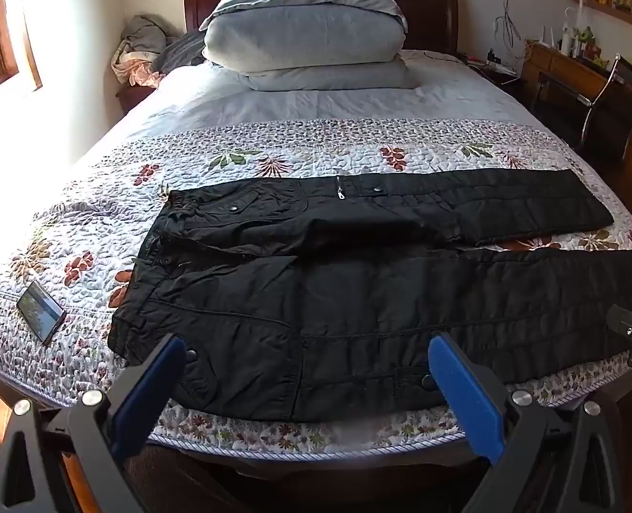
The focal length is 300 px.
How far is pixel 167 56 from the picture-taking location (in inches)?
52.67

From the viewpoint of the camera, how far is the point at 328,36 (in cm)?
77.8

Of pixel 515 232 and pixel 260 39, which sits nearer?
pixel 515 232

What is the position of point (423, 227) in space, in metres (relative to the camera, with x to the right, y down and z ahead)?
(0.152, -0.041, 0.396)

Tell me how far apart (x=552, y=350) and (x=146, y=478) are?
0.503 meters

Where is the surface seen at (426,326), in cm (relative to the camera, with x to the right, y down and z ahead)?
(12.3, 7.8, 30.6)

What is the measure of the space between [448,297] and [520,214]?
0.268 m

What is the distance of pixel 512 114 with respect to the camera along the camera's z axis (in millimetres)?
797

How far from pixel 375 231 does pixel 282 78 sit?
32.31 inches

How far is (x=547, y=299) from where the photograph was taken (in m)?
0.326

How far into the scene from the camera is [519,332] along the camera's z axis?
0.305m

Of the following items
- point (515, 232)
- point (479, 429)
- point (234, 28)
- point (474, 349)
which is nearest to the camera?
point (479, 429)

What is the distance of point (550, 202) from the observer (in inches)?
18.19

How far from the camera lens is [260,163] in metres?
0.614

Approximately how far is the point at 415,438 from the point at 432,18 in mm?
2177

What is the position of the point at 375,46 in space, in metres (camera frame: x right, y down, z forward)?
(0.210, -0.718, 0.806)

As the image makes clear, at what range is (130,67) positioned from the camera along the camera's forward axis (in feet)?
4.291

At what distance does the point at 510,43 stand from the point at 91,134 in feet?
9.914

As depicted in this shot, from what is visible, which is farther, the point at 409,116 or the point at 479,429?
the point at 409,116

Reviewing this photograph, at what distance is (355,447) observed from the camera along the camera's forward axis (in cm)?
25.6

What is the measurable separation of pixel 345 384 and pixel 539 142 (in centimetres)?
89.1

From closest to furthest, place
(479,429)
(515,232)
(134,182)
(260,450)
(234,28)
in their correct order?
(479,429) → (260,450) → (515,232) → (134,182) → (234,28)

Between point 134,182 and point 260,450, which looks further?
point 134,182
